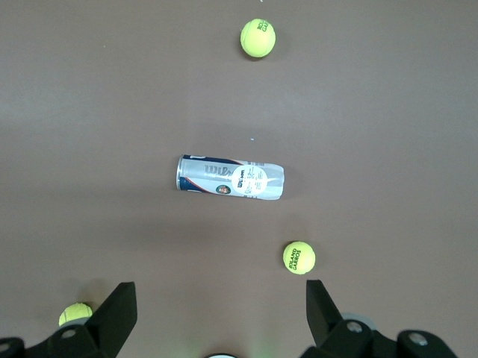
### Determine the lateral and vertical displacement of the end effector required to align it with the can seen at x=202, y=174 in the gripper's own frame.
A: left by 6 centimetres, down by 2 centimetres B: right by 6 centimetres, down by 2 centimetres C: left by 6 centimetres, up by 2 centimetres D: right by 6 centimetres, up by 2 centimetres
C

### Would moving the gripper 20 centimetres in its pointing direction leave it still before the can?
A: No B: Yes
B

